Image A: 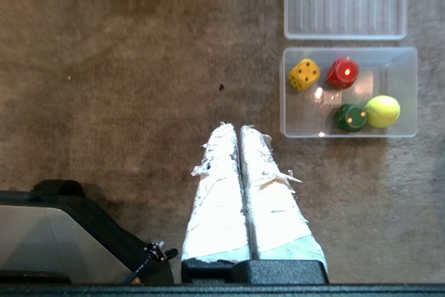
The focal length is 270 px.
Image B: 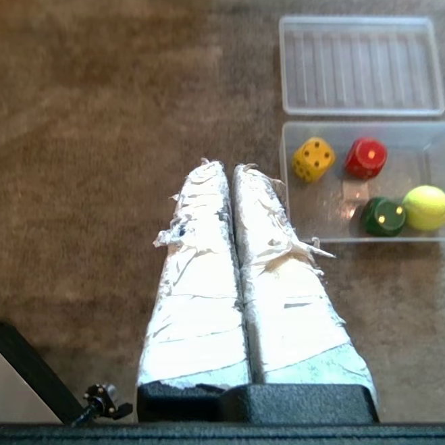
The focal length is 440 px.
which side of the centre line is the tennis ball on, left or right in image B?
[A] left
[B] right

B

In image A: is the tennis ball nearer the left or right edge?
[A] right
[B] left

A

